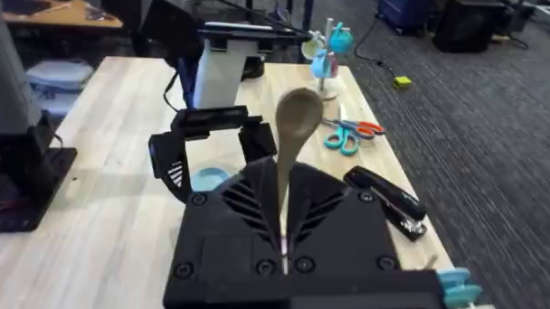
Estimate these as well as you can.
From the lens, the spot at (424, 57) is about 3.30 m away.
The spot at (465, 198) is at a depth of 1.87 m.
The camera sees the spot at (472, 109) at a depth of 2.61 m.
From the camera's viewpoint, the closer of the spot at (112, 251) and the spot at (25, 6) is the spot at (112, 251).
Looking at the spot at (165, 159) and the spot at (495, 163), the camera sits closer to the spot at (165, 159).
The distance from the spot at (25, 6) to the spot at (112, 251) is 1.27 m.
